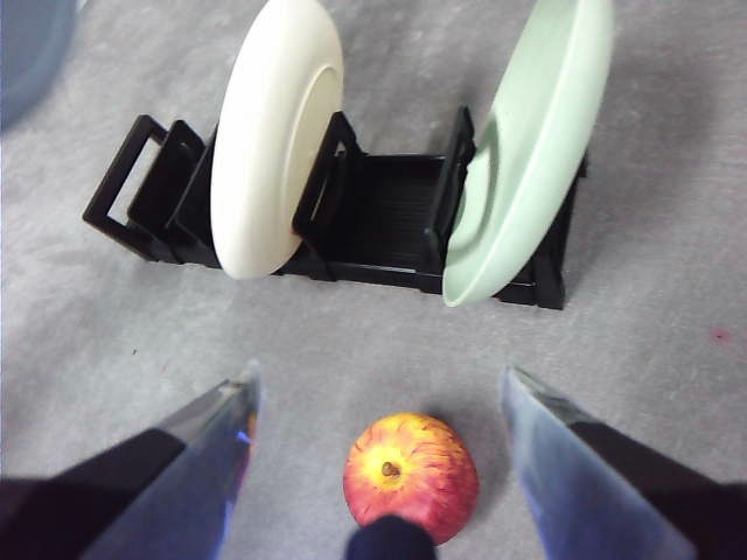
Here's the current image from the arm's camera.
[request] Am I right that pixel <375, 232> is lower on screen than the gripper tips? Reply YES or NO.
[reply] NO
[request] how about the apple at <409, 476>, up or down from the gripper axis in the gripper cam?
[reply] Down
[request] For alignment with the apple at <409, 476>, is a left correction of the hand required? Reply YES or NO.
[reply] NO
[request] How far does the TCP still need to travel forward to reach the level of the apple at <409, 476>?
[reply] 10.0 cm
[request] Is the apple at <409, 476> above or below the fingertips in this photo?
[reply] Below
